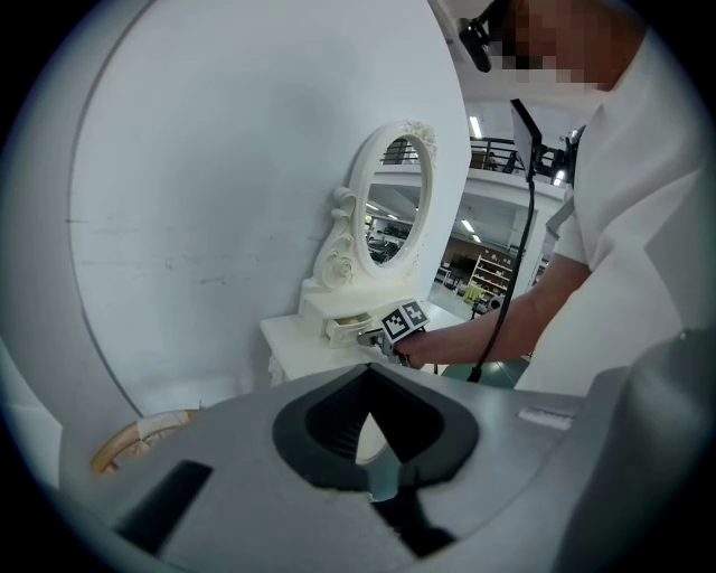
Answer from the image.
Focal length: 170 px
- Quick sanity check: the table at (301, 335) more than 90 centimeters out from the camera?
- no
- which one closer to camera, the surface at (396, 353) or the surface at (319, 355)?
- It's the surface at (396, 353).
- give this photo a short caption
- person reaching toward a white vanity drawer
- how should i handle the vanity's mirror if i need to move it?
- hold it by the sturdy frame with both hands and avoid pressing on the glass or the carved details.
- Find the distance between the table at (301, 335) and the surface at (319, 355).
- My estimate is 9.4 centimeters.
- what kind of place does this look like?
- a large indoor workspace
